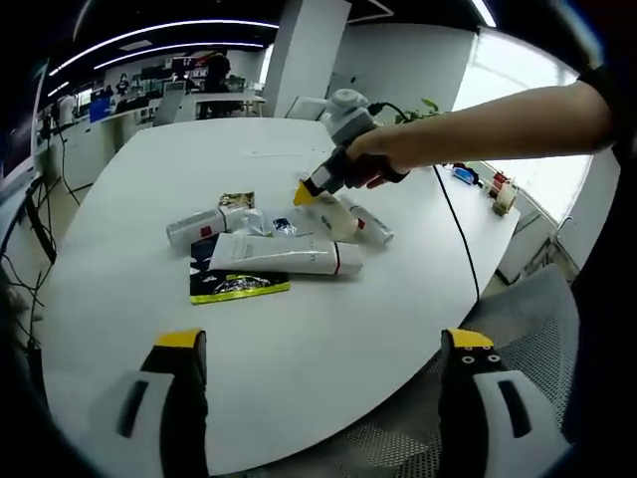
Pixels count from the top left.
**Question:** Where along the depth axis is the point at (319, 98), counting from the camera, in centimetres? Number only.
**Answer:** 264.2

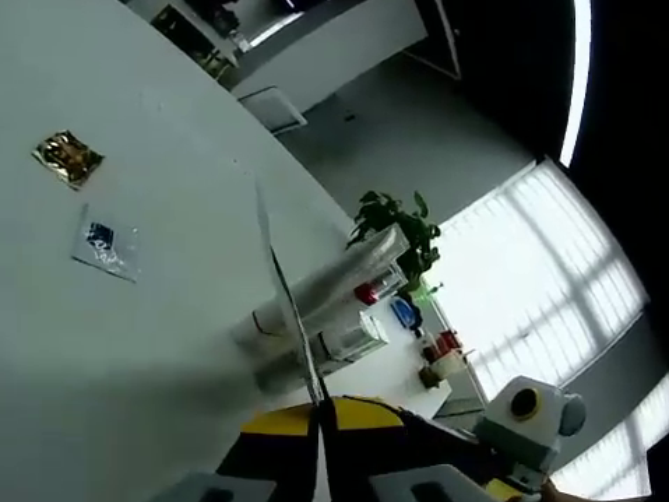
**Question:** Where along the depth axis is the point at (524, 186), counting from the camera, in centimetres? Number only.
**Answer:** 238.6

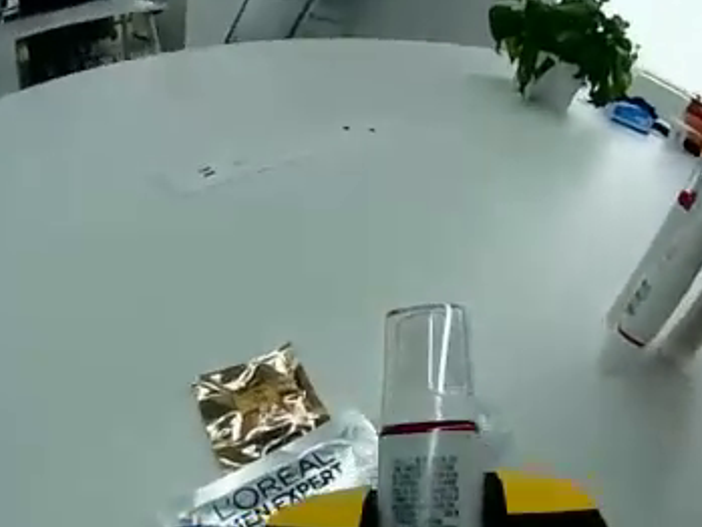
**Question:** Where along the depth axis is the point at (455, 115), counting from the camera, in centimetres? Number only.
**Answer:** 66.8

